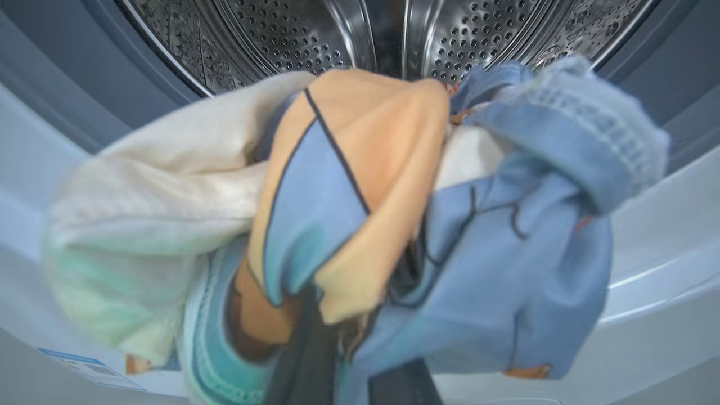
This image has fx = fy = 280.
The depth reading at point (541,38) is 363 millimetres.
